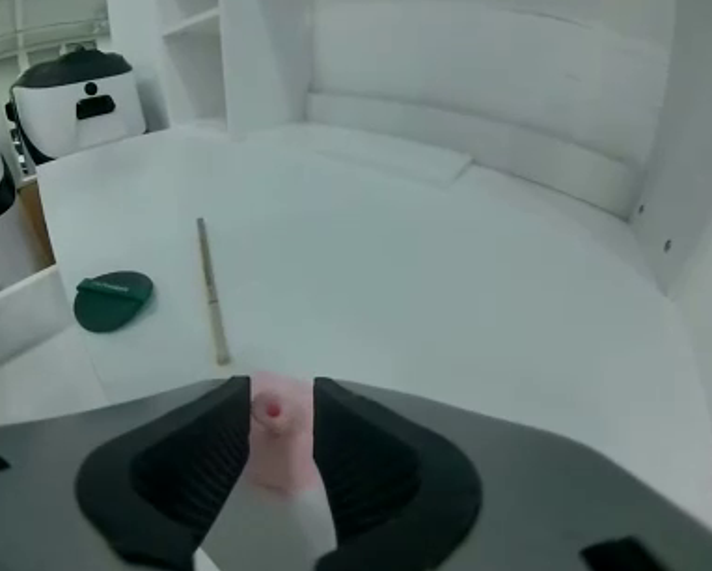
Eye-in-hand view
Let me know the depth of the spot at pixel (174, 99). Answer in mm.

510 millimetres

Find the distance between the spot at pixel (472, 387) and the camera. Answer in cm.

15.4 centimetres

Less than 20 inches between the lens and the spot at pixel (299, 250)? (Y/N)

Y

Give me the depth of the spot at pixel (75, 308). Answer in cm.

12.5 centimetres

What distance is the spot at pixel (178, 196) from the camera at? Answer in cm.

26.1 centimetres

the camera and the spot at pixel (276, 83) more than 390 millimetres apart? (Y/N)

Y

